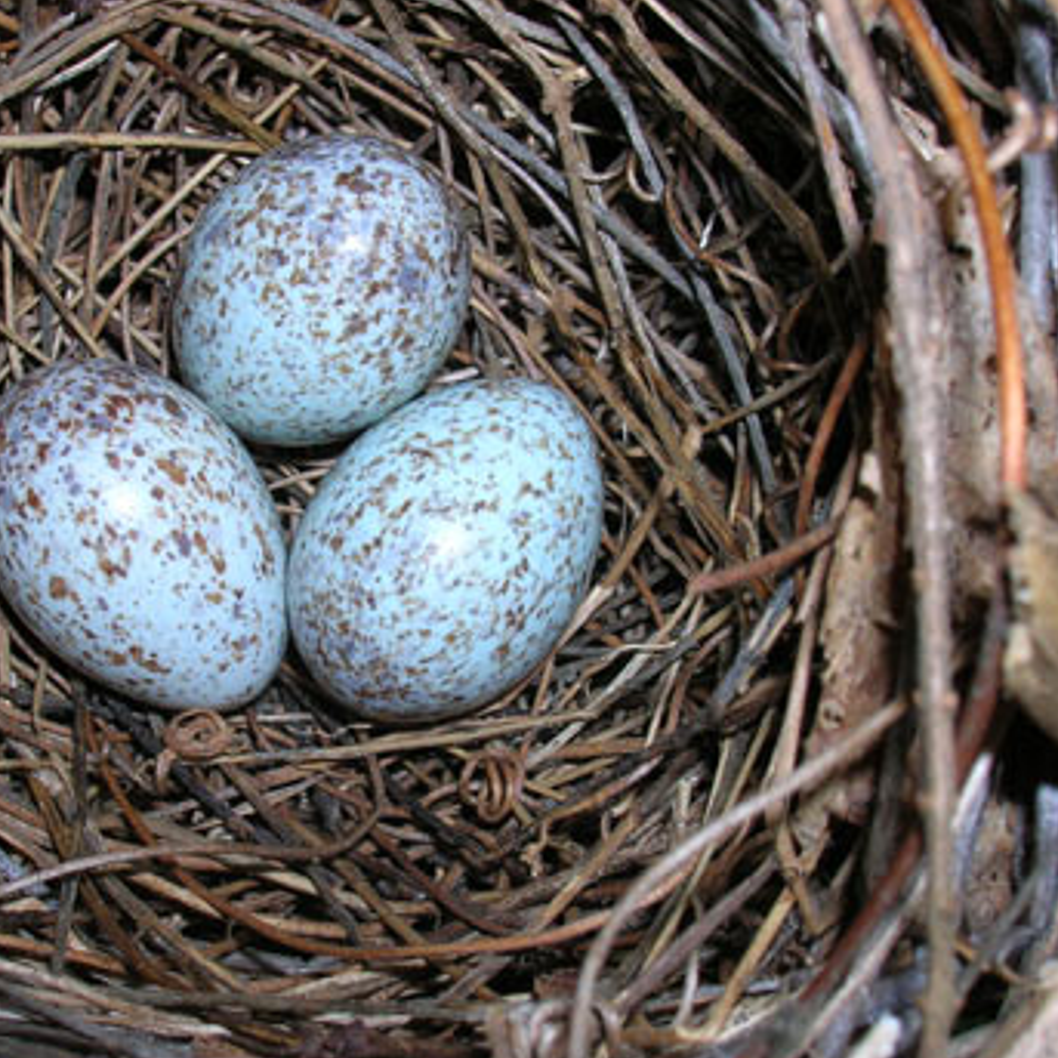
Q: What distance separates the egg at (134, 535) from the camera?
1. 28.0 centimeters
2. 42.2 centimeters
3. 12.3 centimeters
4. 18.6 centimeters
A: 3
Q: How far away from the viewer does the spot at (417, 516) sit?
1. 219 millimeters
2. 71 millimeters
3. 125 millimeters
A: 3
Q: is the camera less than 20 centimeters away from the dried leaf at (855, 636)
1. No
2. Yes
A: 2
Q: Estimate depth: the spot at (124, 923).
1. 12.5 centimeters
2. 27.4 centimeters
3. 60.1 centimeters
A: 1
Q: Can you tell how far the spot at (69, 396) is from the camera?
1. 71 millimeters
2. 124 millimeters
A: 2
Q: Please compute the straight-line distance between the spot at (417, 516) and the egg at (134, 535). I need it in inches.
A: 0.8 inches
